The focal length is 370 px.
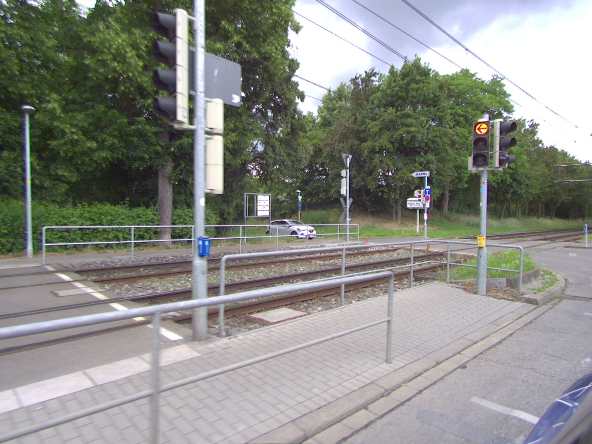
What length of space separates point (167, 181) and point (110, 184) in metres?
3.06

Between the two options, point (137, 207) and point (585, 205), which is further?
point (585, 205)

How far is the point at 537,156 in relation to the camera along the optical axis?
49301mm

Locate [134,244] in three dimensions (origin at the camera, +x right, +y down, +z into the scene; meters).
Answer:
(-5.91, 0.80, 13.11)

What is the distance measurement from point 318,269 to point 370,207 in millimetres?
28302

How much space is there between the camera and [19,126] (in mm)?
11008

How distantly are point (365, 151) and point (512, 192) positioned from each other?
24.6 meters

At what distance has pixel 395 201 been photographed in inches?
1375

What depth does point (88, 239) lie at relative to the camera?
39.0ft

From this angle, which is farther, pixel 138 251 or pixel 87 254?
pixel 138 251

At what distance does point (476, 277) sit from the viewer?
775 centimetres

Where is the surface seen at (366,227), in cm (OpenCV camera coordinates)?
(620, 45, 3285)

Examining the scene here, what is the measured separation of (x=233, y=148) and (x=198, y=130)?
12178mm

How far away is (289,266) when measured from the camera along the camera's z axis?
34.4 ft

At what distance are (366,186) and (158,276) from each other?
98.1ft

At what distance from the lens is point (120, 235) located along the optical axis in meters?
12.3

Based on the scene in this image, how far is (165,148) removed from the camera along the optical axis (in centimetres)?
1324

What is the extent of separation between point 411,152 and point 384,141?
322cm

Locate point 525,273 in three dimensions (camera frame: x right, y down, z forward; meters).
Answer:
(4.30, 0.93, 7.22)

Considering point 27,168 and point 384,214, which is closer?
point 27,168

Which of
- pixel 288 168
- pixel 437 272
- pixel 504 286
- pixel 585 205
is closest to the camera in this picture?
pixel 504 286

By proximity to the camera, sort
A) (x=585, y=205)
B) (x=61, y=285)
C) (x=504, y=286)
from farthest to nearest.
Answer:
(x=585, y=205)
(x=504, y=286)
(x=61, y=285)

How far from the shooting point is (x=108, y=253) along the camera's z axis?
10.9 metres
